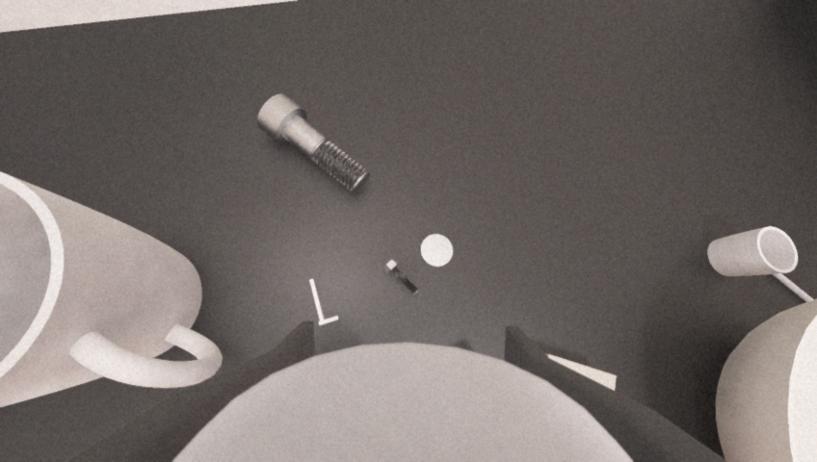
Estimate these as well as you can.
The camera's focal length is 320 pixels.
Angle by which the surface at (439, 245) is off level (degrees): 0
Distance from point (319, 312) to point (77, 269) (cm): 13
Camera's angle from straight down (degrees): 17
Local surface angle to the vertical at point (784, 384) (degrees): 9
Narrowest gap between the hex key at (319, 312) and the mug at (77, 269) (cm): 6
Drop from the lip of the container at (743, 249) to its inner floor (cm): 3
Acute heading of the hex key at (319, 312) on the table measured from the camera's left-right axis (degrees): 72
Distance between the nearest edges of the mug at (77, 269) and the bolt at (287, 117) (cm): 10
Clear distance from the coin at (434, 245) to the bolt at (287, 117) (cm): 6
